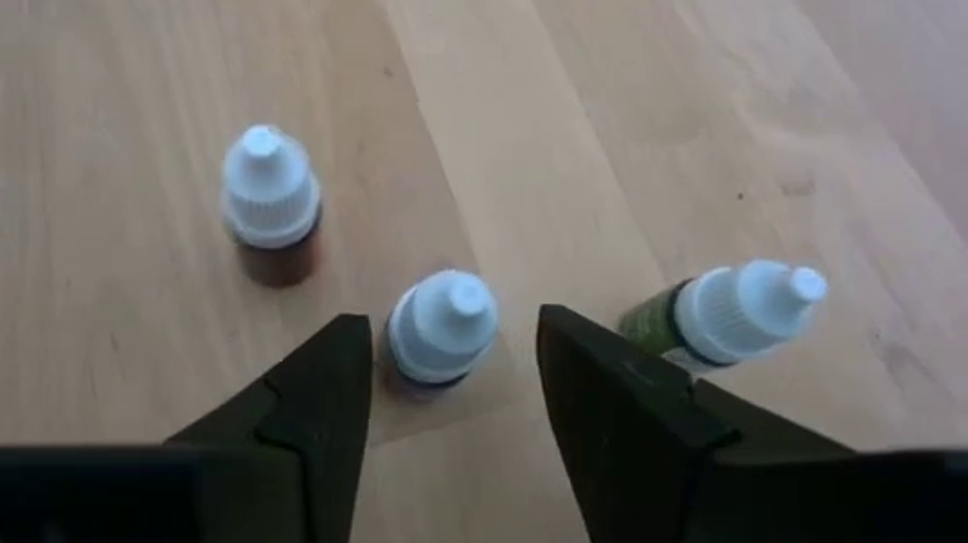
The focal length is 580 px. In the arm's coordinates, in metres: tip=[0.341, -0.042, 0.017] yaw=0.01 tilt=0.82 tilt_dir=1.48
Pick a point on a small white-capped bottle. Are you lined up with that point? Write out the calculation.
Small white-capped bottle: pixel (441, 329)
Going straight down, the gripper lands at: (456, 329)
Gap right in the image ≈ -0.005 m
Gap up in the image ≈ -0.003 m
Image right, in the arm's axes = (cos(yaw), sin(yaw)) = (cos(0.01), sin(0.01)) = (1.000, 0.010)
Image up, in the arm's axes = (-sin(yaw), cos(yaw)) = (-0.010, 1.000)
Move = gap right × image right + gap up × image up = -0.005 × (1.000, 0.010) + (-0.003) × (-0.010, 1.000) = (-0.005, -0.003) m
Target = tip + move = (0.341, -0.042) + (-0.005, -0.003) = (0.336, -0.045) m
Distance to move = √((-0.005)² + (-0.003)²) = 0.006 m
Lined up (within 0.02 m)? 0.006 < 0.02, so yes
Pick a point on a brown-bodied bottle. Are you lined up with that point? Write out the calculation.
Brown-bodied bottle: pixel (268, 202)
Going straight down, the gripper lands at: (456, 329)
Gap right in the image ≈ -0.035 m
Gap up in the image ≈ 0.015 m
Image right, in the arm's axes = (cos(yaw), sin(yaw)) = (cos(0.01), sin(0.01)) = (1.000, 0.010)
Image up, in the arm's axes = (-sin(yaw), cos(yaw)) = (-0.010, 1.000)
Move = gap right × image right + gap up × image up = -0.035 × (1.000, 0.010) + 0.015 × (-0.010, 1.000) = (-0.035, 0.015) m
Target = tip + move = (0.341, -0.042) + (-0.035, 0.015) = (0.306, -0.027) m
Distance to move = √((-0.035)² + 0.015²) = 0.038 m
Lined up (within 0.02 m)? 0.038 ≥ 0.02, so no
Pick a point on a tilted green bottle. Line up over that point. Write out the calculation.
Tilted green bottle: pixel (717, 315)
Going straight down, the gripper lands at: (456, 329)
Gap right in the image ≈ 0.046 m
Gap up in the image ≈ 0.002 m
Image right, in the arm's axes = (cos(yaw), sin(yaw)) = (cos(0.01), sin(0.01)) = (1.000, 0.010)
Image up, in the arm's axes = (-sin(yaw), cos(yaw)) = (-0.010, 1.000)
Move = gap right × image right + gap up × image up = 0.046 × (1.000, 0.010) + 0.002 × (-0.010, 1.000) = (0.046, 0.002) m
Target = tip + move = (0.341, -0.042) + (0.046, 0.002) = (0.387, -0.040) m
Distance to move = √(0.046² + 0.002²) = 0.046 m
Already lined up (within 0.02 m)? 0.046 ≥ 0.02, so no
